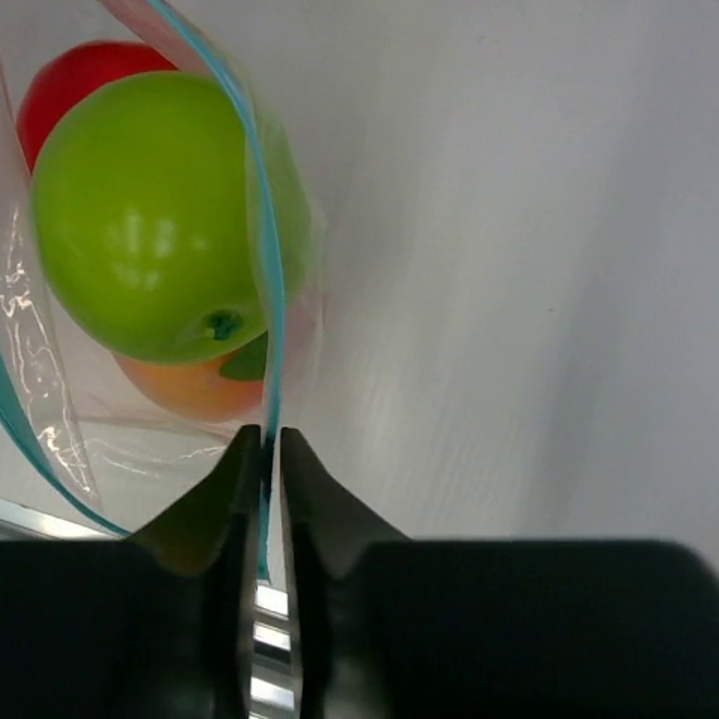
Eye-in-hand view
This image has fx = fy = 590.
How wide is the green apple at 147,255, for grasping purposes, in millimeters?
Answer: I'd estimate 53 mm.
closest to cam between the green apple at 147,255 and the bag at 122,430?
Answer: Should be the green apple.
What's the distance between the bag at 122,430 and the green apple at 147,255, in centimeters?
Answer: roughly 16.7 cm
